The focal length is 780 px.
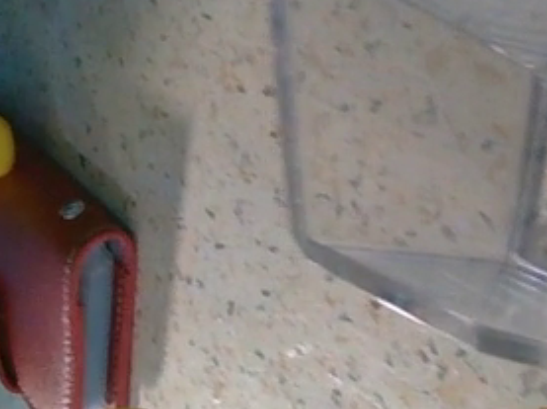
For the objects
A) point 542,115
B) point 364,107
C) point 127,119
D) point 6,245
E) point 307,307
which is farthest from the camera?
point 6,245

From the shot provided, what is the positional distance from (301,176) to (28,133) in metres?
0.134

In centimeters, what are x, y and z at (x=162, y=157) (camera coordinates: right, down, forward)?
(-2.6, -1.2, 18.9)

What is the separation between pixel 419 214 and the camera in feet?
0.419

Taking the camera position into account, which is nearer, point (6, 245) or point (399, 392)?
point (399, 392)

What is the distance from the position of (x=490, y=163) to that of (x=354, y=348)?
5.1 centimetres

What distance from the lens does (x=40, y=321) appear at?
0.726 feet

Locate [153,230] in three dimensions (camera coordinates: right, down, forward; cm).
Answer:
(-3.0, 0.6, 20.1)

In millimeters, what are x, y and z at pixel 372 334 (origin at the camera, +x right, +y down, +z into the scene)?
(18, 24, 143)

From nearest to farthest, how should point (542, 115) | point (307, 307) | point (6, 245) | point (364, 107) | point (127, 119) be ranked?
point (542, 115), point (364, 107), point (307, 307), point (127, 119), point (6, 245)

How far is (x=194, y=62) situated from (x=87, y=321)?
81mm

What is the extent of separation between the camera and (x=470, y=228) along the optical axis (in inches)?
4.70

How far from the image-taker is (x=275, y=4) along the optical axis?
0.476ft

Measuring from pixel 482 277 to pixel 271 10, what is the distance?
2.52 inches

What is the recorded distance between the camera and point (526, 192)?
110 millimetres

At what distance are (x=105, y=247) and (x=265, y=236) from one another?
59 mm

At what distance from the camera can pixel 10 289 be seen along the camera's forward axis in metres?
0.234

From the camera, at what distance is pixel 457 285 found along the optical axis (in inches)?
4.89

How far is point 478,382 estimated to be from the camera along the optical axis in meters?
0.125

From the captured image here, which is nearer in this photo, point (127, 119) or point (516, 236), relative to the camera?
point (516, 236)

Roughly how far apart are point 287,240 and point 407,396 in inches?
1.53

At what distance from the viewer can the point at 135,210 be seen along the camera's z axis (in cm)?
20.6

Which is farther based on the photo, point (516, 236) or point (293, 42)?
point (293, 42)
